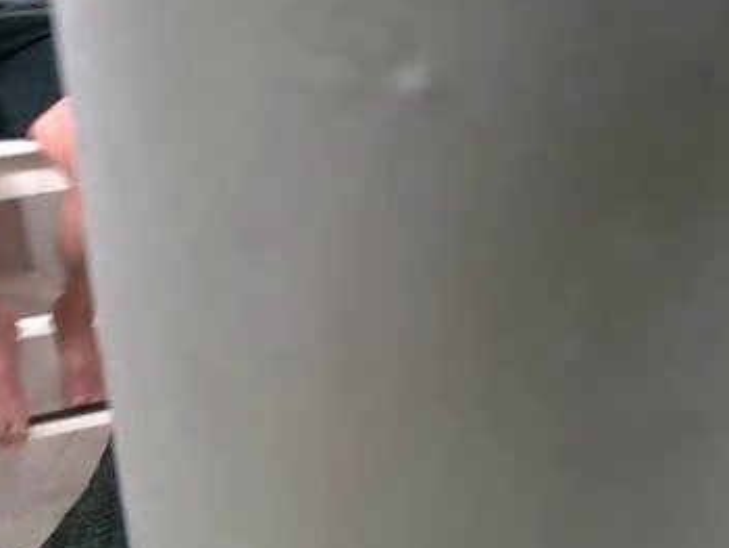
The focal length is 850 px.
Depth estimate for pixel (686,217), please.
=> 0.050m
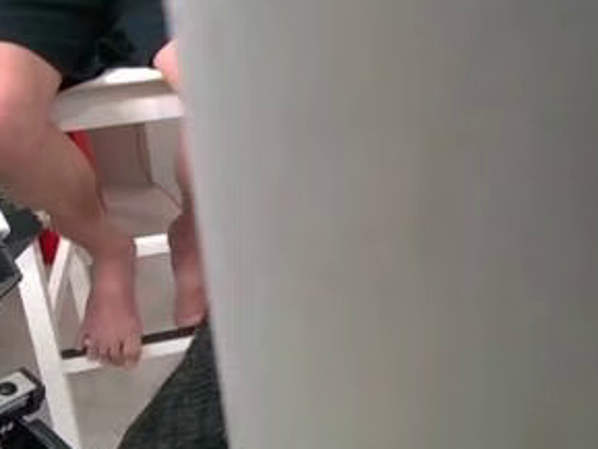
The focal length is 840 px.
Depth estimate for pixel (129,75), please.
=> 0.964m
